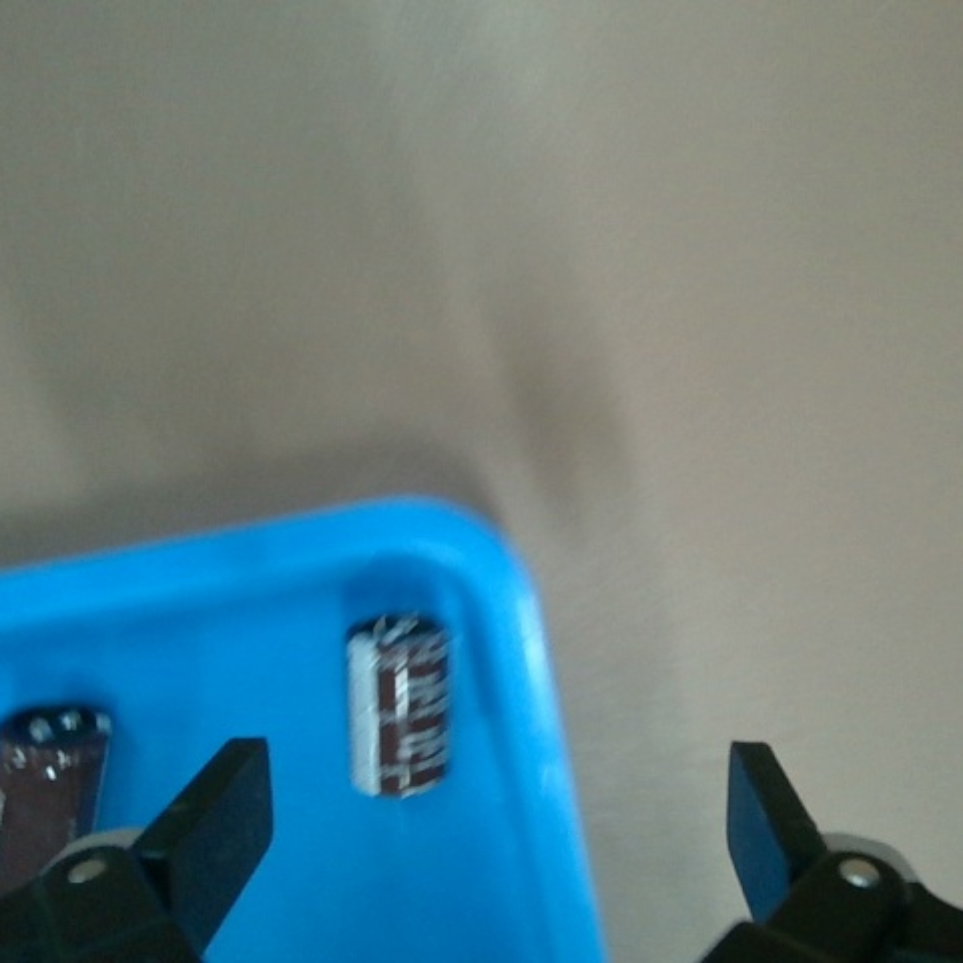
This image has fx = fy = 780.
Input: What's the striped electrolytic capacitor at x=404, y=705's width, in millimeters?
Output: ~27 millimeters
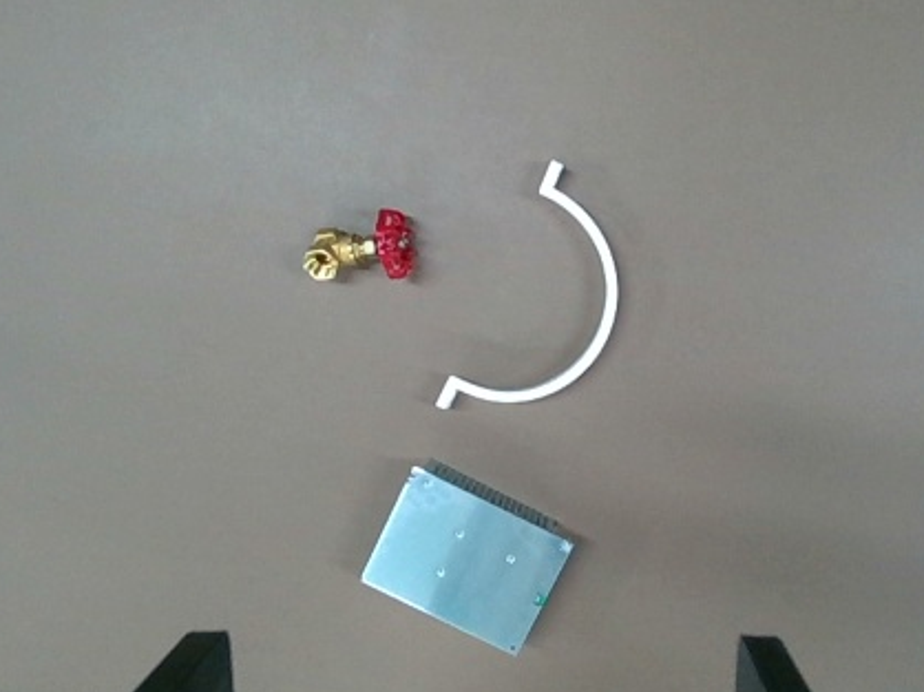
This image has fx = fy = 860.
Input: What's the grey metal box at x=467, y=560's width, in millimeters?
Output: ~134 millimeters
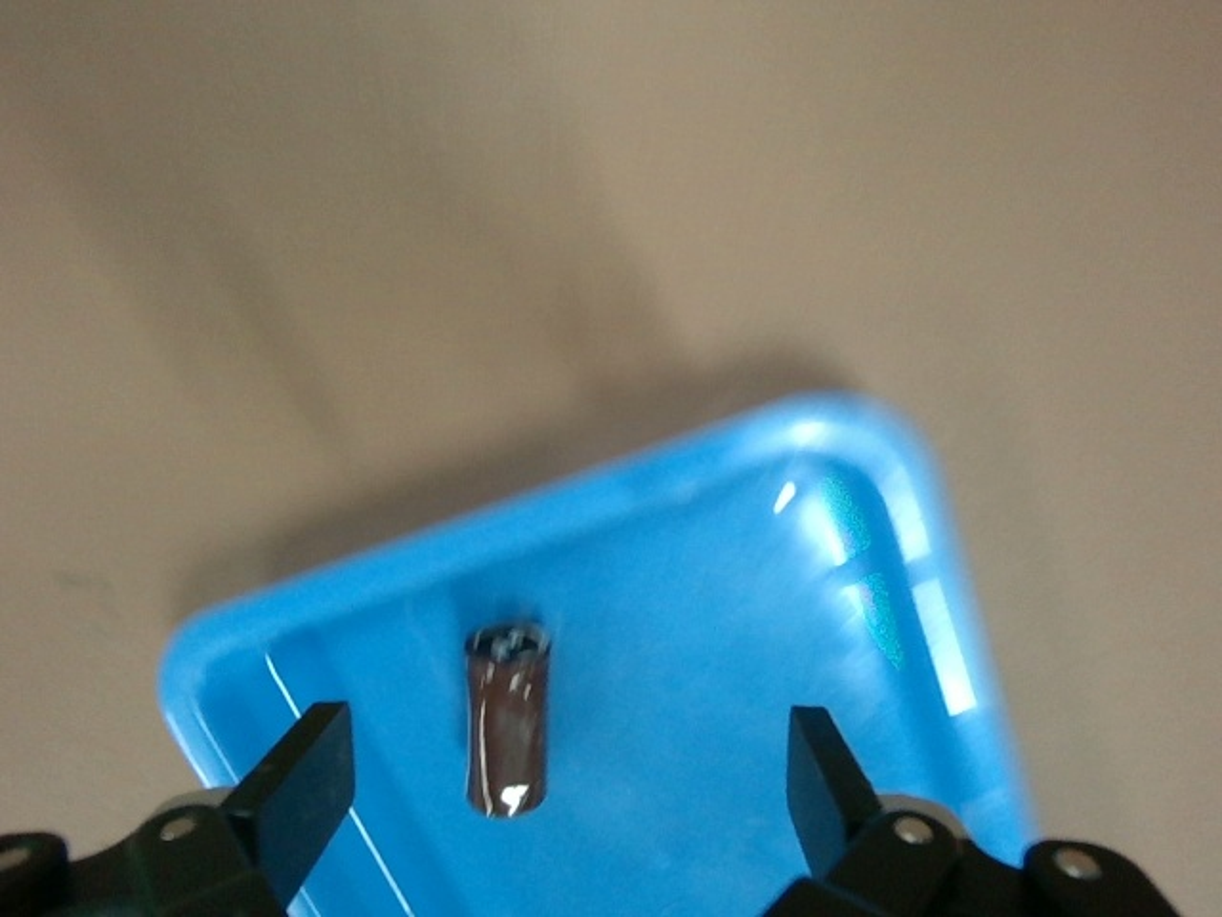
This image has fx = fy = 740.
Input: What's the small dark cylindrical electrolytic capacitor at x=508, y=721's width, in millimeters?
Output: ~25 millimeters
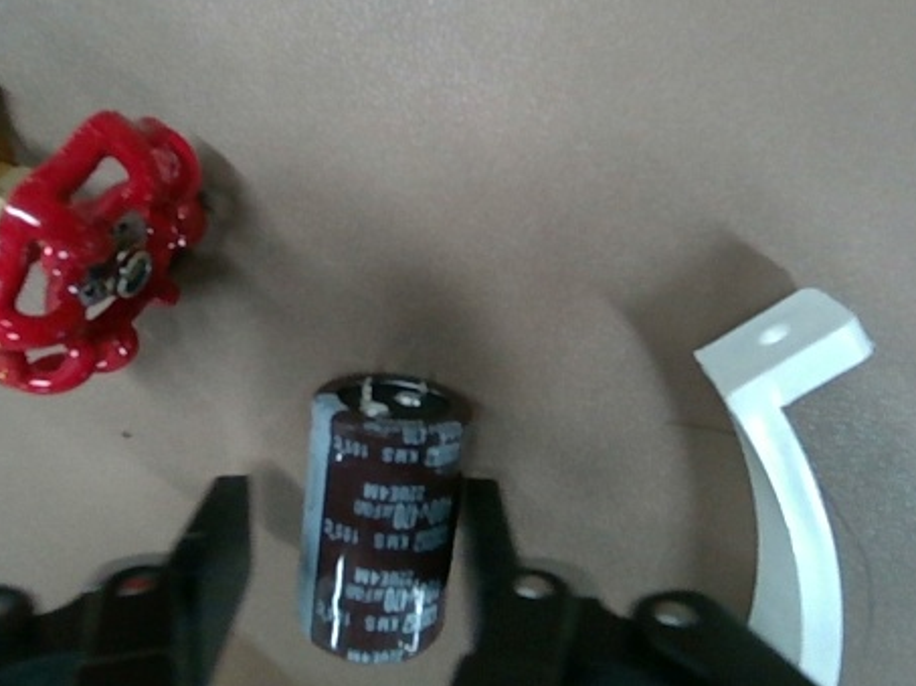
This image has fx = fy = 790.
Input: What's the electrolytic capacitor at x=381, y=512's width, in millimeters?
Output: ~28 millimeters
